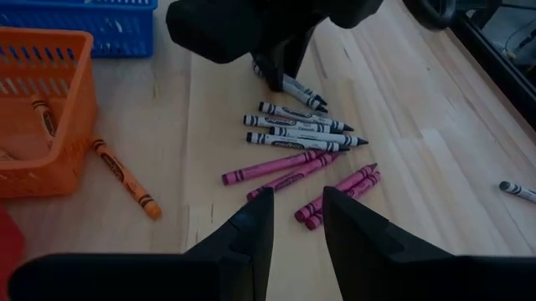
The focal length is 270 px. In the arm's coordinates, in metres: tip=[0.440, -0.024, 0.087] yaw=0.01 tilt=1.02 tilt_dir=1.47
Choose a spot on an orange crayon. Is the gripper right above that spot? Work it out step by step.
Orange crayon: at (126, 181)
Spot straight below the gripper: (261, 261)
Offset right in the image ≈ -0.098 m
Offset up in the image ≈ 0.046 m
Image right, in the arm's axes = (cos(yaw), sin(yaw)) = (cos(0.01), sin(0.01)) = (1.000, 0.010)
Image up, in the arm's axes = (-sin(yaw), cos(yaw)) = (-0.010, 1.000)
Move = offset right * image right + offset up * image up = -0.098 * (1.000, 0.010) + 0.046 * (-0.010, 1.000) = (-0.098, 0.045) m
New position = tip + move = (0.440, -0.024) + (-0.098, 0.045) = (0.342, 0.021) m
Distance to move = sqrt((-0.098)^2 + 0.045^2) = 0.108 m
Lined up (within 0.02 m)? 0.108 >= 0.02, so no
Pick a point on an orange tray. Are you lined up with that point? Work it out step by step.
Orange tray: at (41, 109)
Spot straight below the gripper: (261, 261)
Offset right in the image ≈ -0.175 m
Offset up in the image ≈ 0.098 m
Image right, in the arm's axes = (cos(yaw), sin(yaw)) = (cos(0.01), sin(0.01)) = (1.000, 0.010)
Image up, in the arm's axes = (-sin(yaw), cos(yaw)) = (-0.010, 1.000)
Move = offset right * image right + offset up * image up = -0.175 * (1.000, 0.010) + 0.098 * (-0.010, 1.000) = (-0.176, 0.096) m
New position = tip + move = (0.440, -0.024) + (-0.176, 0.096) = (0.264, 0.072) m
Distance to move = sqrt((-0.176)^2 + 0.096^2) = 0.200 m
Lined up (within 0.02 m)? 0.200 >= 0.02, so no
